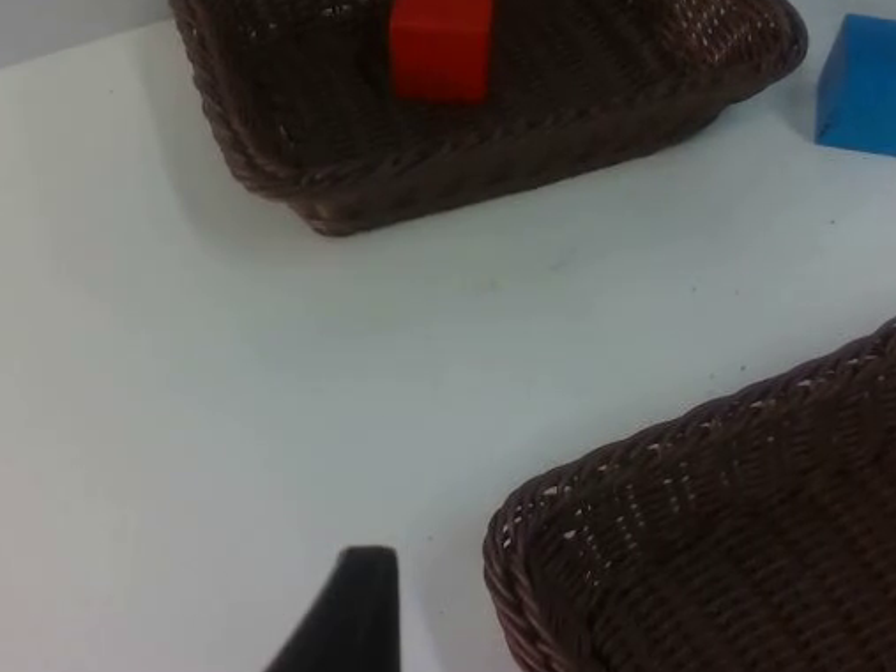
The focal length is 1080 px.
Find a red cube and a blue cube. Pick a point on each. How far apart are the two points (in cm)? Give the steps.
Red cube: at (446, 2), depth ≈ 54.8 cm
Blue cube: at (880, 80), depth ≈ 54.6 cm
Difference across the image ≈ 22.1 cm
Depth difference = 54.8 − 54.6 = 0.2 cm
Total distance = √(difference across the image² + depth difference²) = √(22.1² + 0.2²) = 22.1 cm
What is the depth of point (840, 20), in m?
0.645
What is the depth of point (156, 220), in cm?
56.1
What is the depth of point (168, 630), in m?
0.441
